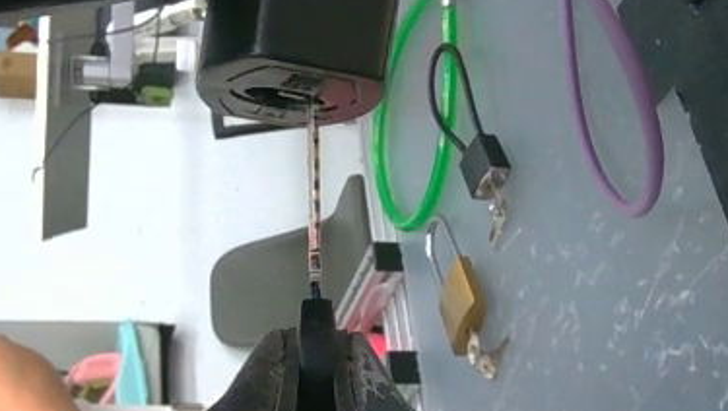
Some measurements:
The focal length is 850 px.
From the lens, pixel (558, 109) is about 498 millimetres away.
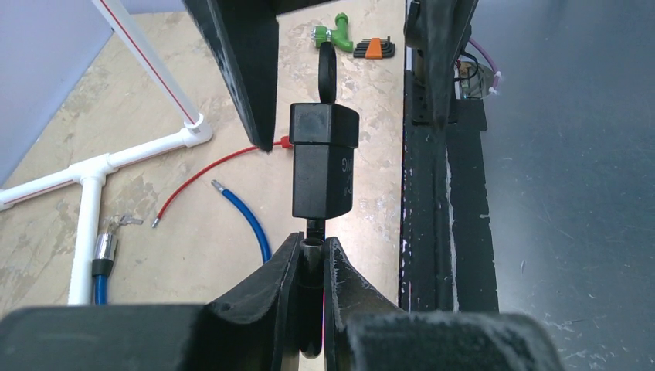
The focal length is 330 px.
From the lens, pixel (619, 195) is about 425 millimetres away.
